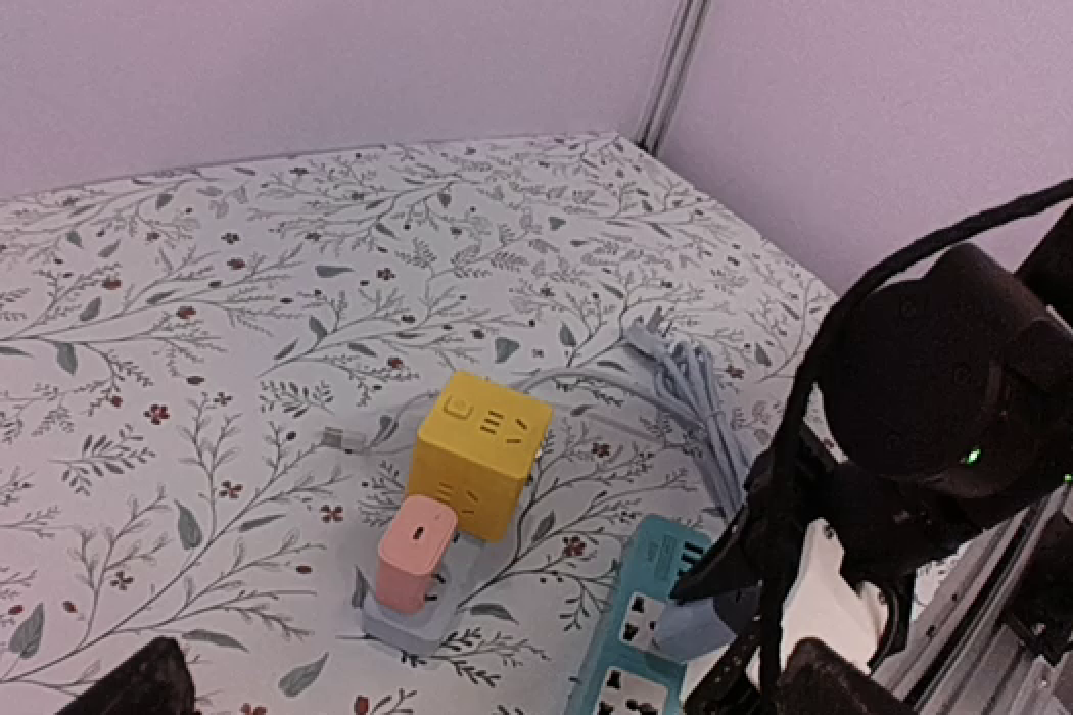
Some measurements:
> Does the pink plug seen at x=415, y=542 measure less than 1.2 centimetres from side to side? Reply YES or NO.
NO
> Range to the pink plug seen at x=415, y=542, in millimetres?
about 311 millimetres
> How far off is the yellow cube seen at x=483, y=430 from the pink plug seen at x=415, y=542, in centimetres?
about 7.0 centimetres
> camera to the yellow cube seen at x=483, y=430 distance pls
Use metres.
about 0.353 metres
